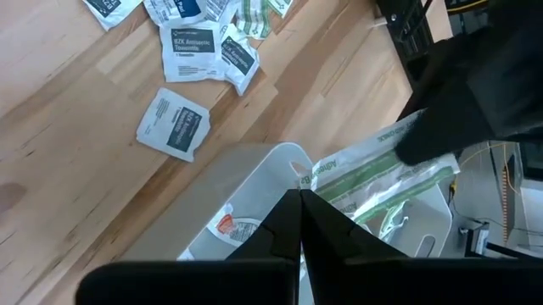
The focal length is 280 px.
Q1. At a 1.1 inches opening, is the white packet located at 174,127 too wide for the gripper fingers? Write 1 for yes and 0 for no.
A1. 1

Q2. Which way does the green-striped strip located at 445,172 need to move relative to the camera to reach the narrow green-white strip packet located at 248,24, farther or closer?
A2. farther

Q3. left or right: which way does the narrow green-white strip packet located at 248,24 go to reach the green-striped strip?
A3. right

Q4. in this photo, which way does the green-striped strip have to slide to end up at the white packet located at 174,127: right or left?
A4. left

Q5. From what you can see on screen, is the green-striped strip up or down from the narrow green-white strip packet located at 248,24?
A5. down

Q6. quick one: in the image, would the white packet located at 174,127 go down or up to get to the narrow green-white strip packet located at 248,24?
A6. up

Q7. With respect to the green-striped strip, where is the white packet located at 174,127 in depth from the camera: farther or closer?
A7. farther

